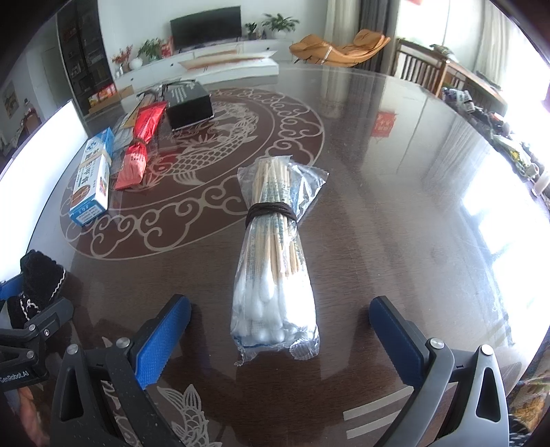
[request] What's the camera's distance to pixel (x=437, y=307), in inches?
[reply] It's roughly 4.2 inches from the lens.
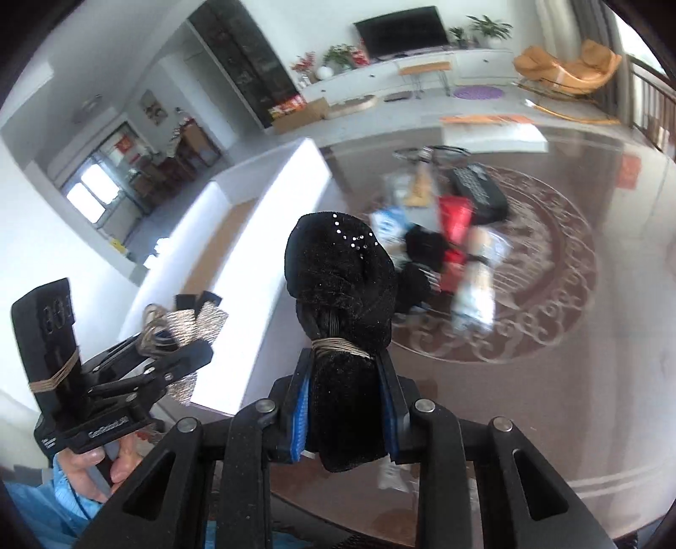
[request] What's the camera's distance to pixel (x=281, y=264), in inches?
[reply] It's roughly 14.5 inches from the lens.
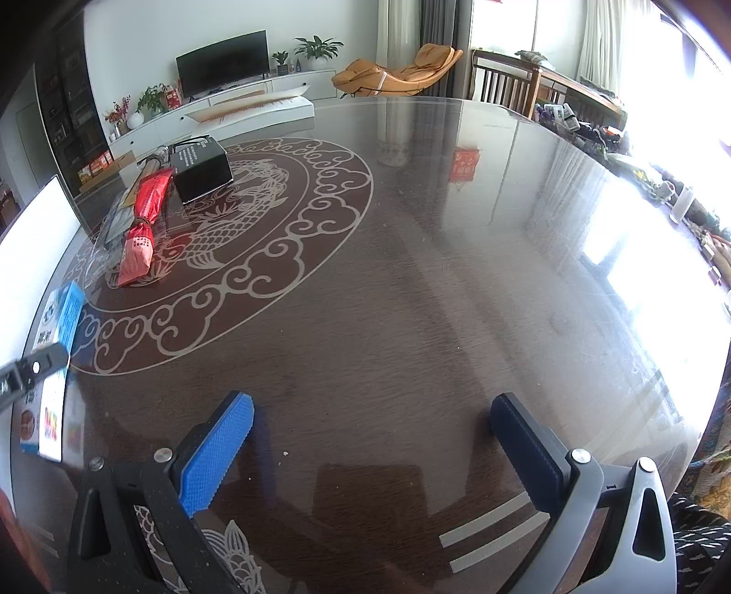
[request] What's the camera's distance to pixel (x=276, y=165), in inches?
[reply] It's roughly 9.7 inches from the lens.
